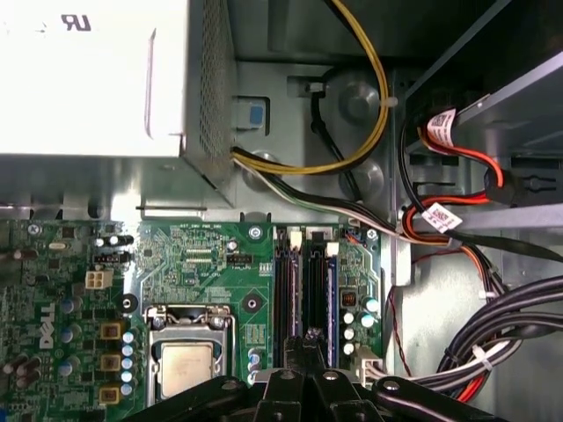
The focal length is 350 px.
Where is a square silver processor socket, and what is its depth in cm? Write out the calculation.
Location: (186, 362)
Opposite edges: (160, 370), (213, 370)
Apparent size = 213 - 160 = 53 px
Actual size ~ 3.1 cm
Depth = focal length * actual size / apparent size = 350 * 3.1 / 53 = 20.5 cm
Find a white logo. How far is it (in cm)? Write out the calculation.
Location: (47, 311)
Opposite edges: (46, 348), (47, 306)
Apparent size = sqrt((47 - 46)**2 + (348 - 306)**2) = 42 px
Actual size ~ 2.5 cm
Depth = focal length * actual size / apparent size = 350 * 2.5 / 42 = 20.8 cm
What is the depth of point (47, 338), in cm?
20.5
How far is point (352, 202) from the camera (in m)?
0.218
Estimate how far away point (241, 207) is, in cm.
22.6
